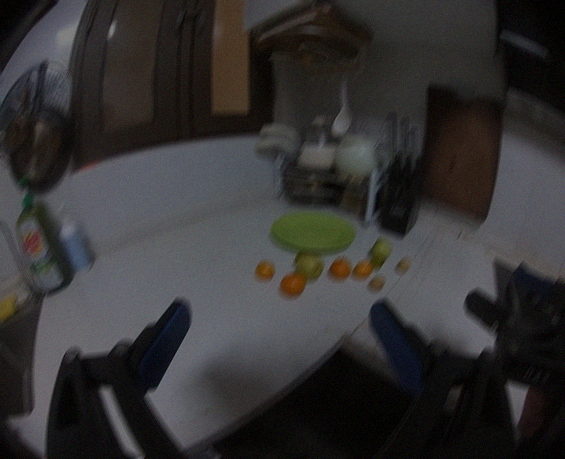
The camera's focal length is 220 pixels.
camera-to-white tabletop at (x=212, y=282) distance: 15.6 inches
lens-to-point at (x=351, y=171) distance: 23.3 inches
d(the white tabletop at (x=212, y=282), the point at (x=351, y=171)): 19.1 inches
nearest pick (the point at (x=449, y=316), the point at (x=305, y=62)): the point at (x=449, y=316)
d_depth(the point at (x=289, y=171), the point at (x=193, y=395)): 22.6 inches
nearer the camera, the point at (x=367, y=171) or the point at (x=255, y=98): the point at (x=367, y=171)
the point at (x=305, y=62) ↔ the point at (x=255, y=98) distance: 11.0 inches
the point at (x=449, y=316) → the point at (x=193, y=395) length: 16.8 inches
